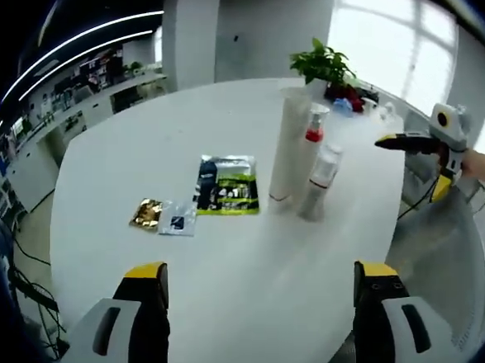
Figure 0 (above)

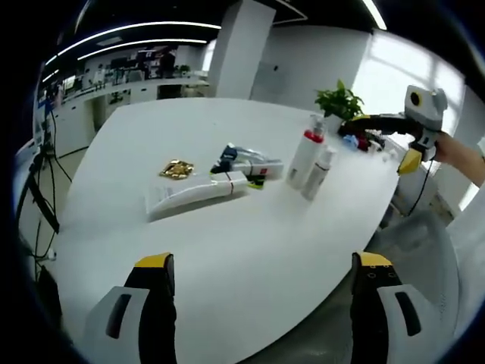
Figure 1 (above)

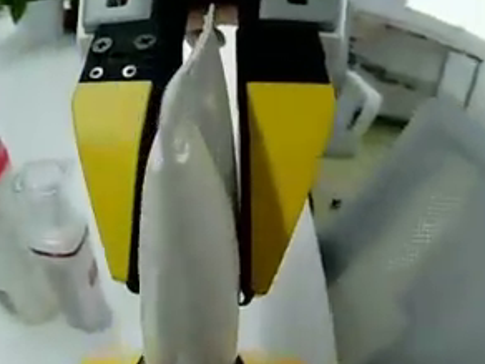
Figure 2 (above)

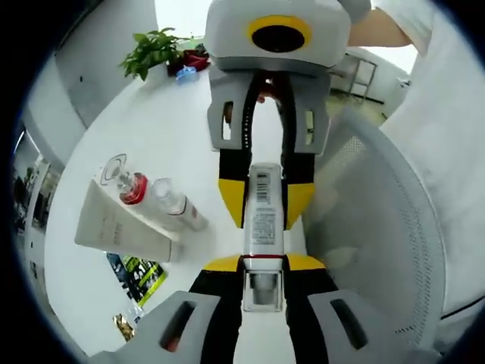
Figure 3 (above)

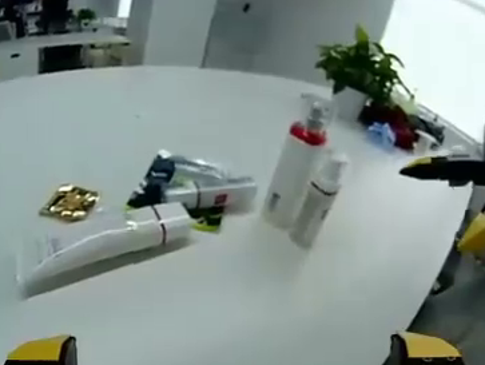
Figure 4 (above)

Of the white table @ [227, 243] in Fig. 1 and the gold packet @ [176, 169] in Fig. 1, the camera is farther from the gold packet.
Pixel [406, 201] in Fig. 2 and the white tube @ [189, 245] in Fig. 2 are 23.2 centimeters apart.
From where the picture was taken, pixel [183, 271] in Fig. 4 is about 26.4 centimeters away.
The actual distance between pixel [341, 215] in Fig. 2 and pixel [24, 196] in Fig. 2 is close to 25.7 centimeters.
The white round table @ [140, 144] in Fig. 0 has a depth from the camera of 45.0 centimeters.
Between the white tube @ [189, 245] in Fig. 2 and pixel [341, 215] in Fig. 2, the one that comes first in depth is the white tube @ [189, 245] in Fig. 2.
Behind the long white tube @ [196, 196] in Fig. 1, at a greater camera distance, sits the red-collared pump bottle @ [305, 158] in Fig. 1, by 6.8 centimeters.
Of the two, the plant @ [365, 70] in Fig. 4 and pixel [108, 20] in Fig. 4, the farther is pixel [108, 20] in Fig. 4.
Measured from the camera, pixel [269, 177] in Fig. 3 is 13.3 centimeters away.
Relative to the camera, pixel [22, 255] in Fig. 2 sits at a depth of 16.5 centimeters.
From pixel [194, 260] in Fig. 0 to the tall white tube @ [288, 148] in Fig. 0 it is 19.7 centimeters.
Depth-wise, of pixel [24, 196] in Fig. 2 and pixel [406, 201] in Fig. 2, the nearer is pixel [24, 196] in Fig. 2.
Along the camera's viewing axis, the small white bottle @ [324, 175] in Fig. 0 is 21.0 centimeters out.
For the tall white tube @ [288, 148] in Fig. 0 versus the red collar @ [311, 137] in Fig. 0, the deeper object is the red collar.
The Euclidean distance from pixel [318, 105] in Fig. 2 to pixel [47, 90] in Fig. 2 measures 57.7 centimeters.
